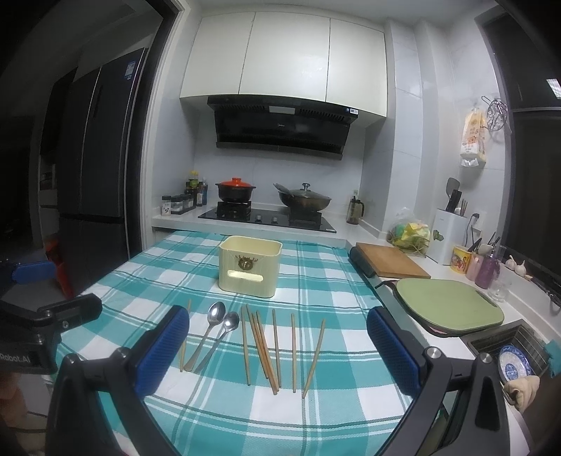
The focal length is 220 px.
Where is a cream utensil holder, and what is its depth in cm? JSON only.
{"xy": [248, 262], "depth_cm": 54.0}
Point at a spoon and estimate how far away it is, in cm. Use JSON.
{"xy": [217, 310], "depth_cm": 45.3}
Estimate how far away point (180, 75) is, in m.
0.91
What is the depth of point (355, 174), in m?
1.47
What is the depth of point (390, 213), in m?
1.05
